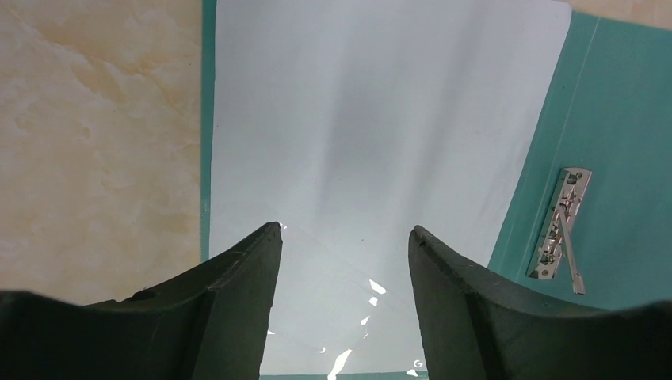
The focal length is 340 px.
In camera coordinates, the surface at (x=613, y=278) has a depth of 31 cm.
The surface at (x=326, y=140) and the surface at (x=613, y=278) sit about 30 cm from each other.
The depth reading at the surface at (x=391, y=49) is 21 cm.
